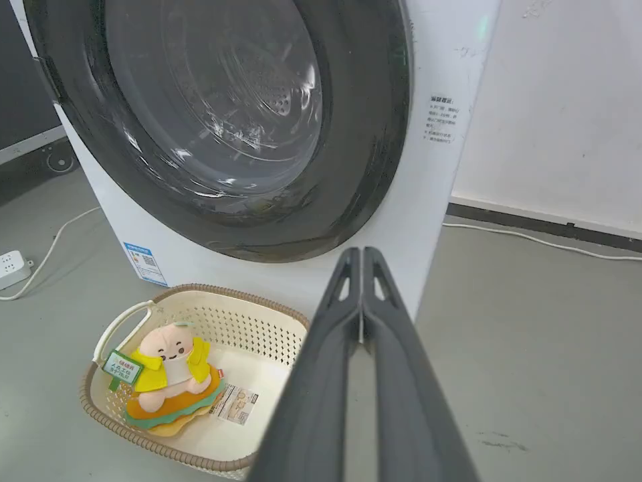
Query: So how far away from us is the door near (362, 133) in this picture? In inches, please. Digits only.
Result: 12.9
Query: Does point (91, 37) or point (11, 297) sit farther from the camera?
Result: point (11, 297)
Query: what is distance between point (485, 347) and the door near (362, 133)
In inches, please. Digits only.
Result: 21.6
